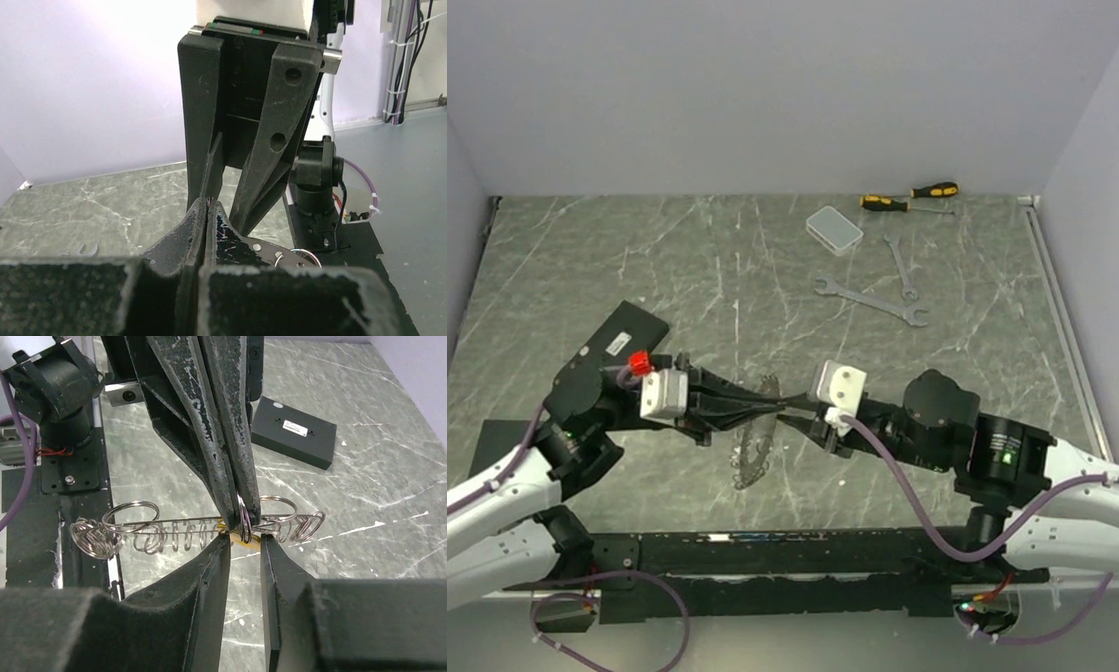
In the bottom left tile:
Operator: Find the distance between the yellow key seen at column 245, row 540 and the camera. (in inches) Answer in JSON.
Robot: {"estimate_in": 4.9}
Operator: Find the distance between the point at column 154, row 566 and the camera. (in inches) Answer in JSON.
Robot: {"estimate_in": 16.2}
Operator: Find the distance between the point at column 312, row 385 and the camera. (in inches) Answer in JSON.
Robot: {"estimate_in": 25.7}
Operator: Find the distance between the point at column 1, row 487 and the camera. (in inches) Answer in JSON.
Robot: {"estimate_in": 16.8}
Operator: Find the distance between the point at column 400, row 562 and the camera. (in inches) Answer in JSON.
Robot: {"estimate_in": 18.7}
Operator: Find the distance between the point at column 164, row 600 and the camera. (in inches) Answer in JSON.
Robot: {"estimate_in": 2.8}
